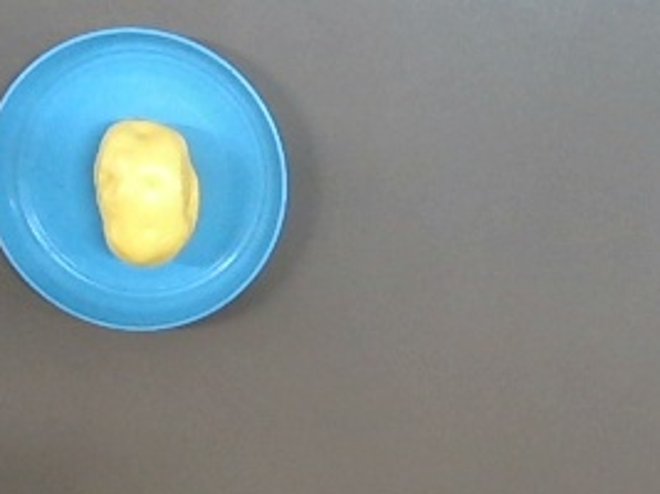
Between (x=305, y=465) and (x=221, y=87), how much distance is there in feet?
0.89

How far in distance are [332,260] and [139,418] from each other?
17.8 centimetres

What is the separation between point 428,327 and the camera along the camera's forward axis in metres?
0.66

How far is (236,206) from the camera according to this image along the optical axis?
0.63 m

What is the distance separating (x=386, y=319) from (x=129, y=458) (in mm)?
209

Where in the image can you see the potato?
(149, 193)

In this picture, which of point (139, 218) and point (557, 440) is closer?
point (139, 218)

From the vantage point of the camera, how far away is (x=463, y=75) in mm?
617

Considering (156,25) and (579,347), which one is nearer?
(156,25)

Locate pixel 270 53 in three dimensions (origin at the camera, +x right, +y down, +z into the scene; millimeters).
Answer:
(-38, -125, 615)

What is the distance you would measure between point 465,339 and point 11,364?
31.7 cm

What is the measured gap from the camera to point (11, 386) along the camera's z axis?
668mm

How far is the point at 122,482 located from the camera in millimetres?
684

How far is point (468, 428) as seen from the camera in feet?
2.21

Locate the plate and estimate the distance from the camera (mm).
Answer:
[38, 245], 639 mm

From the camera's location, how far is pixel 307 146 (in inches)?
24.75

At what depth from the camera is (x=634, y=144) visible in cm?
62.7

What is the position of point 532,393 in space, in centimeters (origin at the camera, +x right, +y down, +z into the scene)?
(14.0, 10.1, 66.6)

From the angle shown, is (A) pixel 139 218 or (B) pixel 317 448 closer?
(A) pixel 139 218
